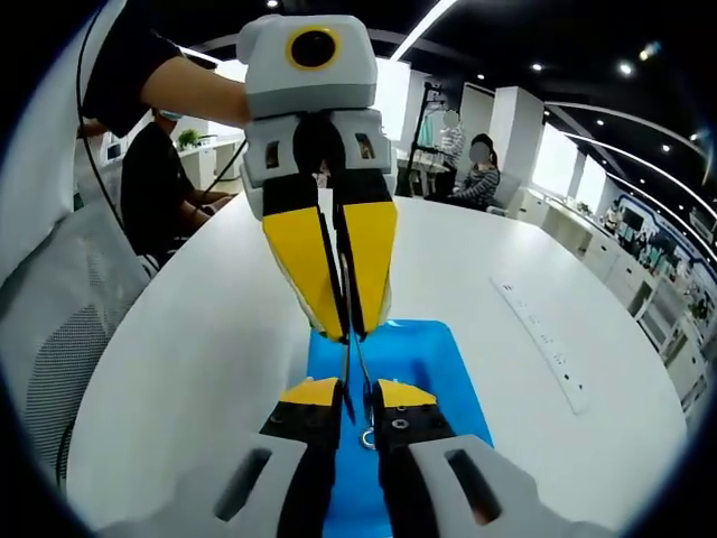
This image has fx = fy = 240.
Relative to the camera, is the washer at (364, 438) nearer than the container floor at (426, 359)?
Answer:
yep
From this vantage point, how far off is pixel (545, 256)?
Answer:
From the lens, pixel (545, 256) is about 21.5 inches away.
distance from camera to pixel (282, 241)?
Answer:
The camera is separated from pixel (282, 241) by 3.0 inches.
